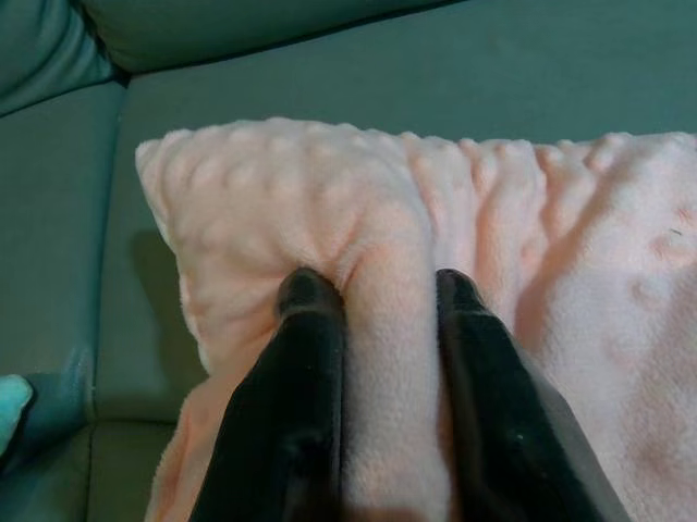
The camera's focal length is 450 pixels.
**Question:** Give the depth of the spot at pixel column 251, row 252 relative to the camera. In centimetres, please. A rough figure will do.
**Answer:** Around 12 cm.

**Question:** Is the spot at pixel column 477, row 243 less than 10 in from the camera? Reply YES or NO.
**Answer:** YES.

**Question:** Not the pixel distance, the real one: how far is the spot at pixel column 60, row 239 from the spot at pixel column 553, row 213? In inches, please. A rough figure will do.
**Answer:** The distance is about 13 in.

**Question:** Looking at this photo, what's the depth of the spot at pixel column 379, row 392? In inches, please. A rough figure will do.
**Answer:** I'd say 3 in.

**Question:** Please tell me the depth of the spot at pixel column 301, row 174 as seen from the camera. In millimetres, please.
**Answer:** It's roughly 117 mm from the lens.

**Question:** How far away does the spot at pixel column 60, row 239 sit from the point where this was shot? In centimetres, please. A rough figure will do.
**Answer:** I'd estimate 32 cm.

